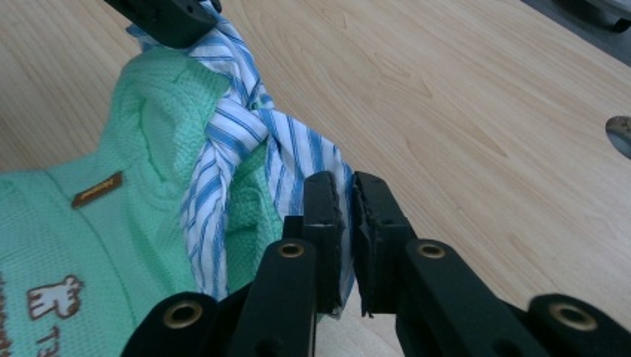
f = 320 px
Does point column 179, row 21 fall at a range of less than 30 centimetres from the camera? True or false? true
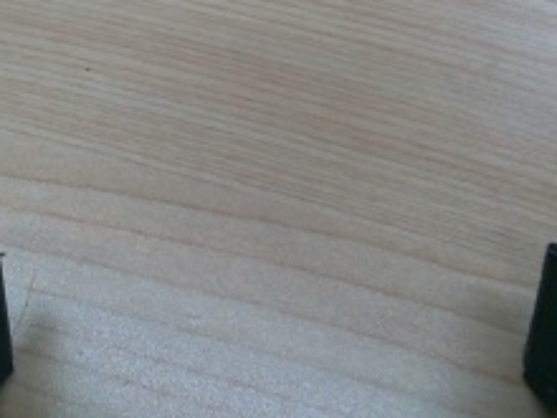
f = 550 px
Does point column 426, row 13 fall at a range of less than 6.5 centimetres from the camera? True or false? false
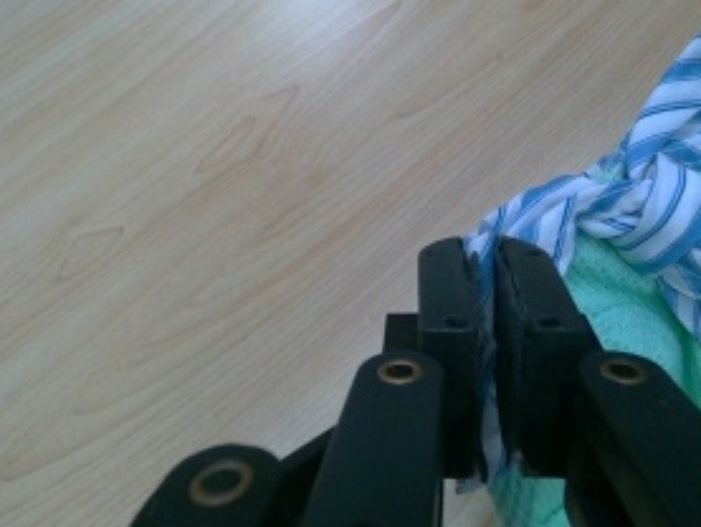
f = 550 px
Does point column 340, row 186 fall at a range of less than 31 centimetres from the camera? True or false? true
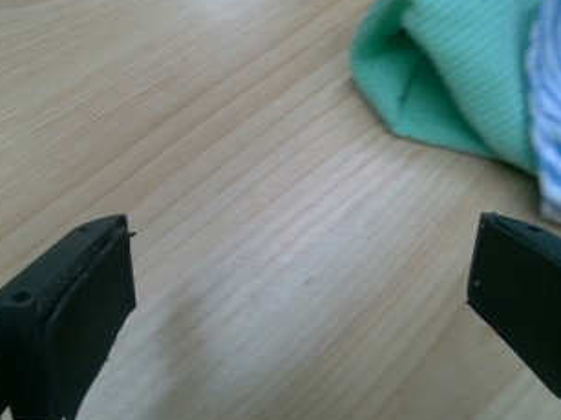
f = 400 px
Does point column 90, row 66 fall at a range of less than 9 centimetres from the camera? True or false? false
